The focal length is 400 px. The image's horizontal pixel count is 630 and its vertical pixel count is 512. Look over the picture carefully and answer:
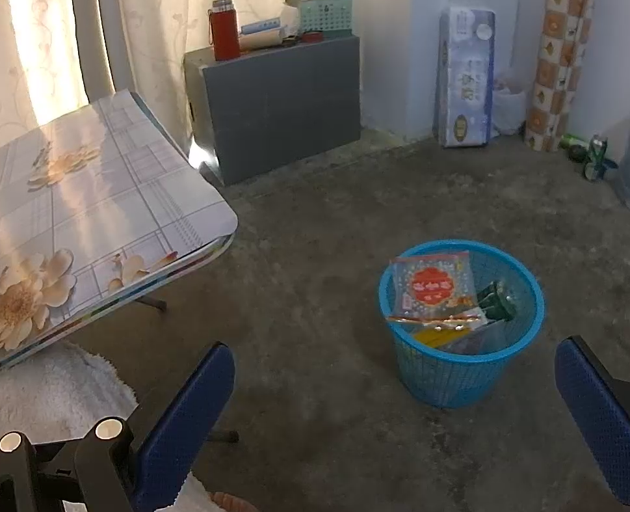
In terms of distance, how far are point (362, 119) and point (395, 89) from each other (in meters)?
0.22

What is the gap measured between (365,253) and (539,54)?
1.15 meters

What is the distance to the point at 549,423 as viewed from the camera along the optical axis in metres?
0.56

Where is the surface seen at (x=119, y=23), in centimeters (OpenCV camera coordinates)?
(-66.9, -71.3, 102.5)

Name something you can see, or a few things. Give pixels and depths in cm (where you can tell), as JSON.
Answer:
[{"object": "red-labelled clear snack packet", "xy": [432, 287]}, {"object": "blue mesh trash basket", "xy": [461, 367]}, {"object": "red flask", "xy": [224, 28], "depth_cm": 109.4}, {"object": "grey box", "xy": [281, 100], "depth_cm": 127.6}, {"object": "green wrapper", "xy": [494, 303], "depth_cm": 56.0}]

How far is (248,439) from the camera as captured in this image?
0.62 metres

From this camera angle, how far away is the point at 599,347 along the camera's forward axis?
665 millimetres

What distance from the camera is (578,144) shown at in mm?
1331

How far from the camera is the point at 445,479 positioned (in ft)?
1.74

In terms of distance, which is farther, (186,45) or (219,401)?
(186,45)

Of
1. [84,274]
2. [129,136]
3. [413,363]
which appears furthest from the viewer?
[413,363]

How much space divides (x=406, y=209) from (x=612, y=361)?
680 millimetres

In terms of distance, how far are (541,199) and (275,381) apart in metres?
0.96

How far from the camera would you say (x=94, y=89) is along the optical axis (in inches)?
44.67

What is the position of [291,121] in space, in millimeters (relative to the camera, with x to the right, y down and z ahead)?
(-92, -455, 1335)

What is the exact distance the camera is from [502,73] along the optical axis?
1.50 meters

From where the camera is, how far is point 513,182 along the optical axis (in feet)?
3.92

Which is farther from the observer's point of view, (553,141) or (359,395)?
(553,141)
